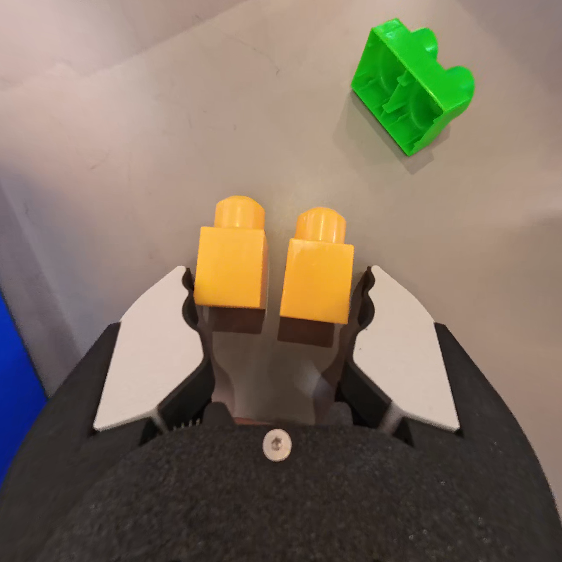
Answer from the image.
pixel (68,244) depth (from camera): 0.15 m
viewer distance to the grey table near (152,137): 0.16 m
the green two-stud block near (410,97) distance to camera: 0.14 m
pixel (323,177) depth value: 0.15 m
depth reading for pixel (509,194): 0.15 m
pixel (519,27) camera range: 0.16 m
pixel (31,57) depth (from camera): 0.17 m
